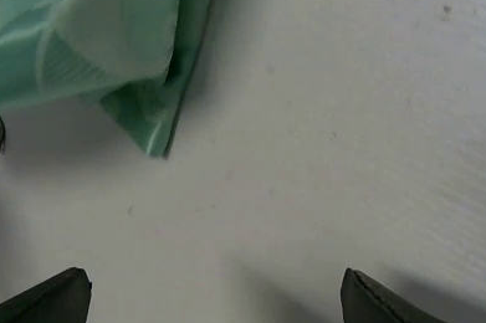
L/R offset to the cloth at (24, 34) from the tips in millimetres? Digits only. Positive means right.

-71

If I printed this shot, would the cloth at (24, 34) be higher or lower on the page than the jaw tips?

higher

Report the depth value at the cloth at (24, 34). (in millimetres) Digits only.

175

